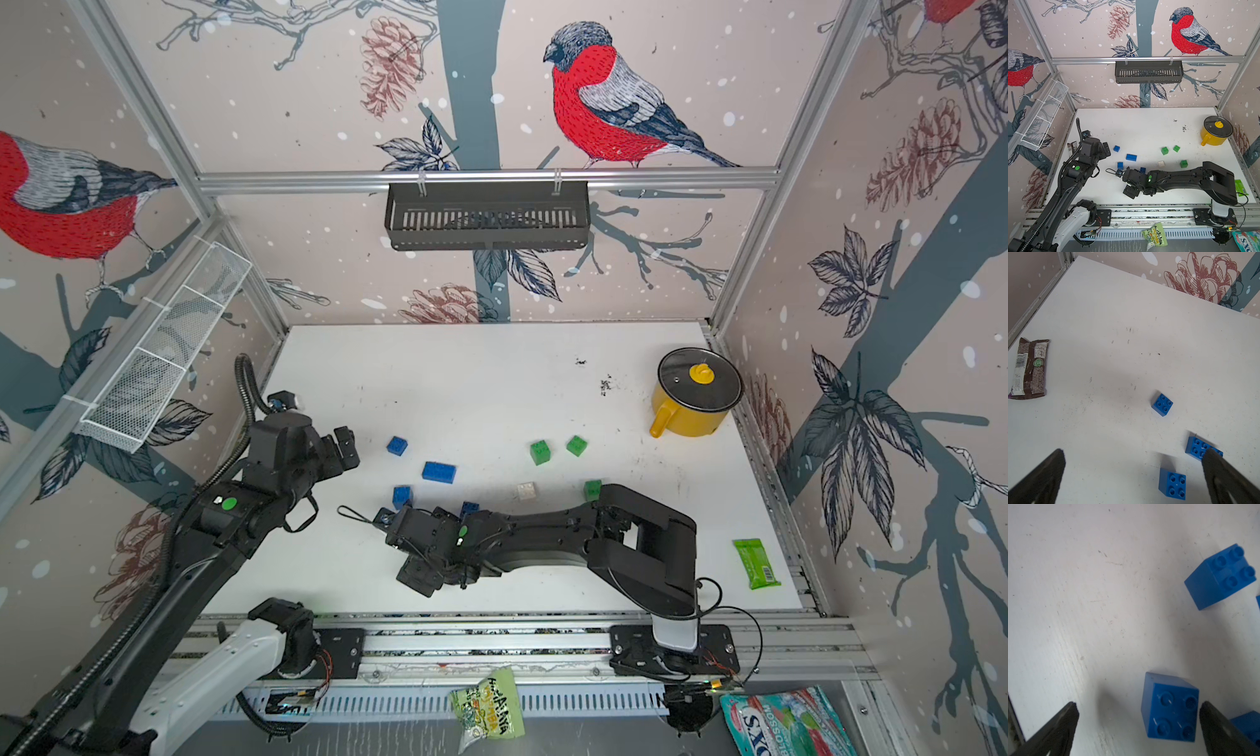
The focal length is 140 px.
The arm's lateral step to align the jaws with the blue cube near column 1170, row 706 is 20mm to the right.
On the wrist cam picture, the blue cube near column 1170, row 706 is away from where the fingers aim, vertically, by 5mm up.
